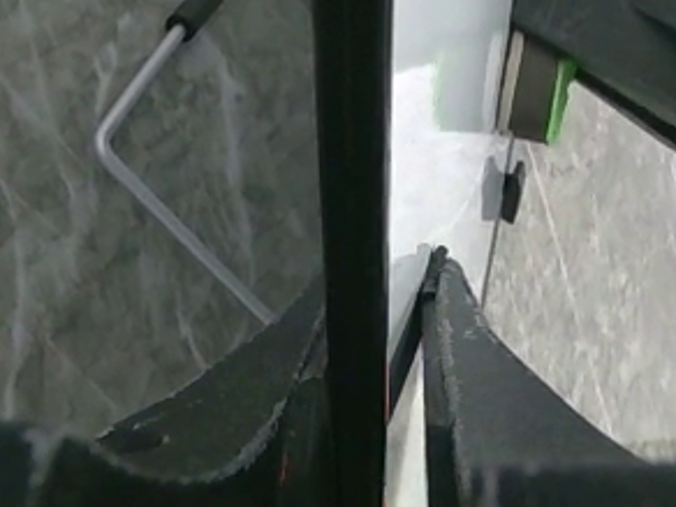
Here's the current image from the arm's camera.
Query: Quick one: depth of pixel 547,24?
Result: The depth is 26 cm.
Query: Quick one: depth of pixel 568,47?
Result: The depth is 26 cm.
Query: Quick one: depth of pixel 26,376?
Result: The depth is 24 cm.
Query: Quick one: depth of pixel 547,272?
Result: The depth is 51 cm.
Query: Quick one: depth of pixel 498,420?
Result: The depth is 8 cm.
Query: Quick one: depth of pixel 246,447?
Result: The depth is 7 cm.
